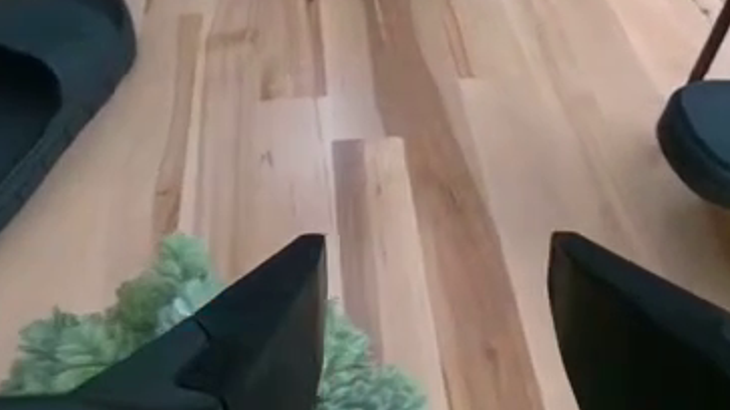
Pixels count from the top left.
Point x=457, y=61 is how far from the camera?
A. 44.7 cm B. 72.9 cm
A
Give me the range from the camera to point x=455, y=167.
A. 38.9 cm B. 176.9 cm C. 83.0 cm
A
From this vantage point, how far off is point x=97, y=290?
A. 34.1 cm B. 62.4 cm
A
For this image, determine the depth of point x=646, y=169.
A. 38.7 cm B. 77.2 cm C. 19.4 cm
A
